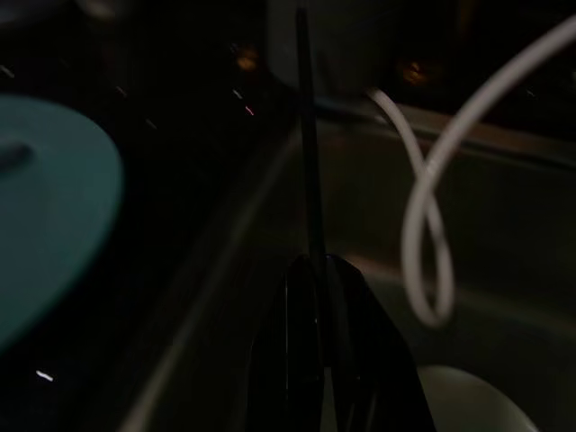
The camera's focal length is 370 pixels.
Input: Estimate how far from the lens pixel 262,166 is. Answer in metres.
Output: about 0.268 m
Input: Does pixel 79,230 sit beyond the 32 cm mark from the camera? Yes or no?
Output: no
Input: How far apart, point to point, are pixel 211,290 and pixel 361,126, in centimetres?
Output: about 19.2 cm
